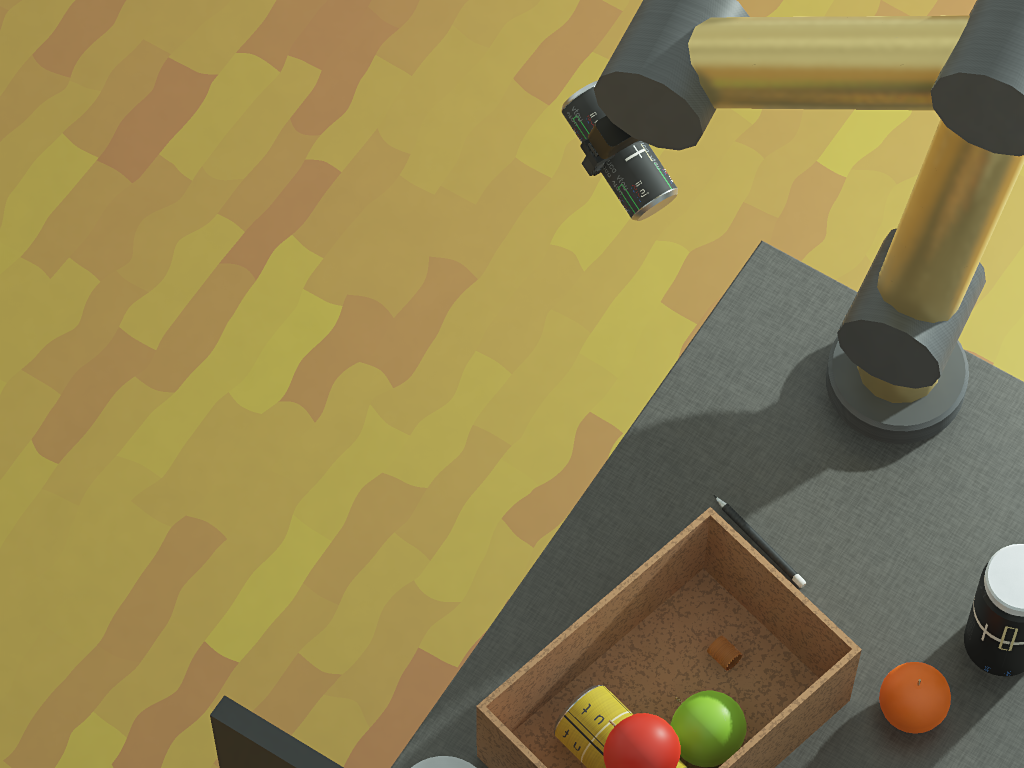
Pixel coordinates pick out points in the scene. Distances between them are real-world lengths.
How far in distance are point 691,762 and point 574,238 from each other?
125.9 centimetres

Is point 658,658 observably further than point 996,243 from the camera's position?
No

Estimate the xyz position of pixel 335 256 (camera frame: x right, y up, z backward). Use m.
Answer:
(-0.223, 0.161, -4.325)

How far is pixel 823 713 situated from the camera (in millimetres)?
3232

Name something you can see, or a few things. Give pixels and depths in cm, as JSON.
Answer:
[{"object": "pen", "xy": [761, 543], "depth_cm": 334.3}]

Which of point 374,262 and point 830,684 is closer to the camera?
point 830,684

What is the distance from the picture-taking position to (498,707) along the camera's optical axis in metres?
3.168

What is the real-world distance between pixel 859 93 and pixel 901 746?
2.203ft

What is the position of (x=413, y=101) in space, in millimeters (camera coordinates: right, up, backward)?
(-128, 366, -4437)

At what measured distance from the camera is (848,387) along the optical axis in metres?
3.395

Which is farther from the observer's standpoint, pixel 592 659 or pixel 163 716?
pixel 163 716

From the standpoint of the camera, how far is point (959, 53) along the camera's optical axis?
9.396 feet

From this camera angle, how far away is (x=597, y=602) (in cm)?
332.1

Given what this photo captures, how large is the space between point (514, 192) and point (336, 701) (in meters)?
0.734

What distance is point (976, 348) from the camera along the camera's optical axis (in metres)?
4.267

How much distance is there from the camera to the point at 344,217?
435.3cm

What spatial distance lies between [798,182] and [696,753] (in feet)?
4.427

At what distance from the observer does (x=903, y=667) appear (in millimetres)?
3232
